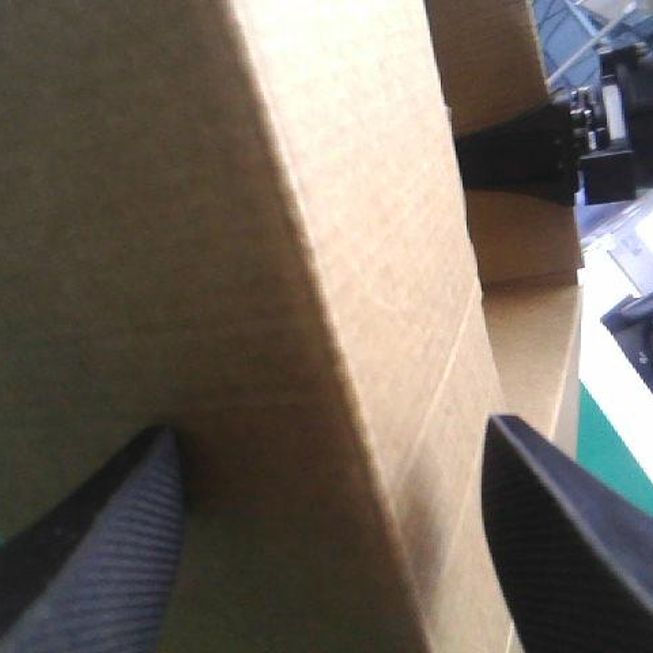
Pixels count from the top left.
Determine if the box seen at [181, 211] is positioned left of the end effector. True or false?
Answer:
true
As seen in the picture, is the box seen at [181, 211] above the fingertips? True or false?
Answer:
true
